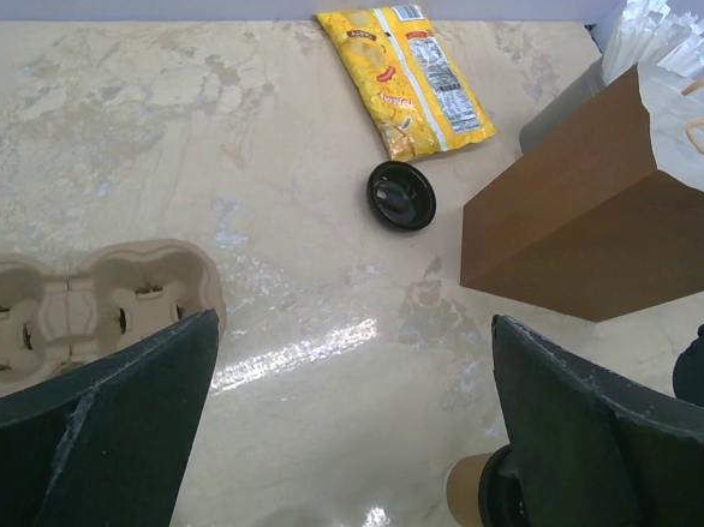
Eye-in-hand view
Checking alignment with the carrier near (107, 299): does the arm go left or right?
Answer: left
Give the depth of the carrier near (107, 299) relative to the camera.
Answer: 14.6 inches
